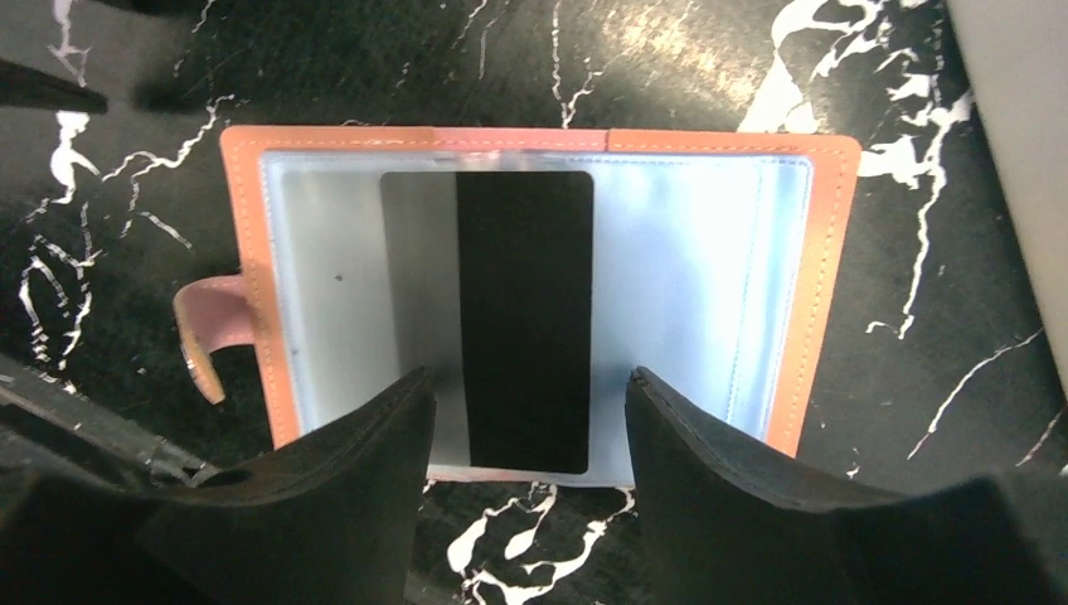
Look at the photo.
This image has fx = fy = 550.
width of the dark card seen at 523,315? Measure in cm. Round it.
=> About 4 cm
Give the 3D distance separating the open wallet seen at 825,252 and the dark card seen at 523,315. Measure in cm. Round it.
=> About 8 cm
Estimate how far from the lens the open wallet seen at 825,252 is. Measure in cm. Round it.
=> About 14 cm
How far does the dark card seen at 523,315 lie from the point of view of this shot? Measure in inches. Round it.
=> About 6 in
